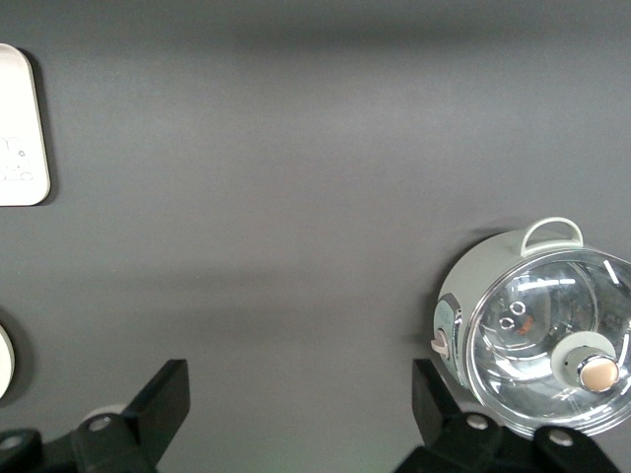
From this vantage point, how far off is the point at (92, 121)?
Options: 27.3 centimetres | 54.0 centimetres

54.0 centimetres

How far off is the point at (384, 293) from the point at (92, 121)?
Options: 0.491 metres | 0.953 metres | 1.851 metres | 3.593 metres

0.491 metres

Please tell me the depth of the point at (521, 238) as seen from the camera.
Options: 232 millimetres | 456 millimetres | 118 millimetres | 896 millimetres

456 millimetres

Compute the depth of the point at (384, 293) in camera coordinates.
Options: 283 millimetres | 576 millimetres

576 millimetres

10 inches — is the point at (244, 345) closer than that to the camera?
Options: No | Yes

No

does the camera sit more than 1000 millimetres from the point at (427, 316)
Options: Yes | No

No

